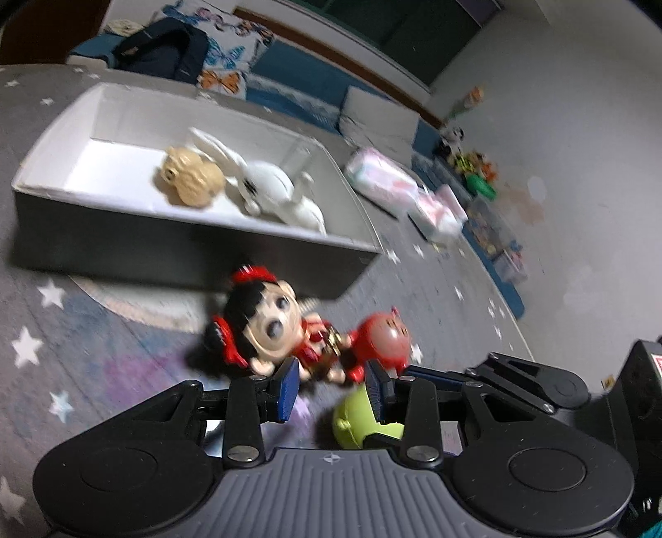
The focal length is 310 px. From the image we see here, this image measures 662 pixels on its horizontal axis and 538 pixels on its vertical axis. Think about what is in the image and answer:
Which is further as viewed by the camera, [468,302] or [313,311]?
[468,302]

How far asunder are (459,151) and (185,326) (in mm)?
2663

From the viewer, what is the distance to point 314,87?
1664 millimetres

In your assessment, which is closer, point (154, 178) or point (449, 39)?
point (154, 178)

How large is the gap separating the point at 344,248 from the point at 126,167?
0.772 ft

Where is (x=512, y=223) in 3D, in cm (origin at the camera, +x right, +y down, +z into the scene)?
(131.8, -50.2, 195.6)

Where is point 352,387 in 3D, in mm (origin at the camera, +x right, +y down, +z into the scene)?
(15, 80, 247)

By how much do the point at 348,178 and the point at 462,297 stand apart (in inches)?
10.71

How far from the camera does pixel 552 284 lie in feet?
5.580

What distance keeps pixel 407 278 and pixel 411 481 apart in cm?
37.1

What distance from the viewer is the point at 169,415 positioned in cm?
7.7

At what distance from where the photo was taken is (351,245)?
0.237 meters

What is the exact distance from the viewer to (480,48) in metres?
2.040

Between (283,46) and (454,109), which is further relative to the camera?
(454,109)

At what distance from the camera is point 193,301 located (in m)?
0.211

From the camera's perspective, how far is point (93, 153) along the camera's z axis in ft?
0.721

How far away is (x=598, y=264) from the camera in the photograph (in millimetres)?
1429

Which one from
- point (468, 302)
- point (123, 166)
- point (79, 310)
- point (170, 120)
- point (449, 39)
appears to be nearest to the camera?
point (79, 310)

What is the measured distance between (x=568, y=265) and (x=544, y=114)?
1.196m

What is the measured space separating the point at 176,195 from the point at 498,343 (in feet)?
1.682

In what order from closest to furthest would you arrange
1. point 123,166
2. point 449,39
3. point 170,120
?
1. point 123,166
2. point 170,120
3. point 449,39

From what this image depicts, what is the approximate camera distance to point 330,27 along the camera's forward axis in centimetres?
176.1

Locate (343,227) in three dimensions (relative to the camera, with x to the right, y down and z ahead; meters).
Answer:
(0.009, -0.063, 0.302)
